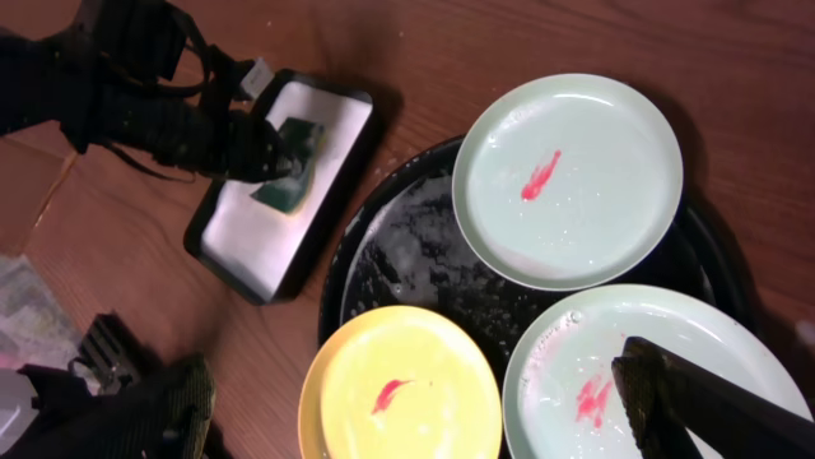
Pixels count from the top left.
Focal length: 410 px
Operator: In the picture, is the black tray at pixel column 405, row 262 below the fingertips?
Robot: No.
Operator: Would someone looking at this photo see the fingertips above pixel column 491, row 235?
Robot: No.
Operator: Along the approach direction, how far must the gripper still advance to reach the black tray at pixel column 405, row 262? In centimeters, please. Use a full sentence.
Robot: Projected onto the approach axis, the distance from the fingertips to the black tray at pixel column 405, row 262 comes to 30.1 cm.
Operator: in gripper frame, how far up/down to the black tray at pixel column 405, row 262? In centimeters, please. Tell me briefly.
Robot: You'd move 13.8 cm down.
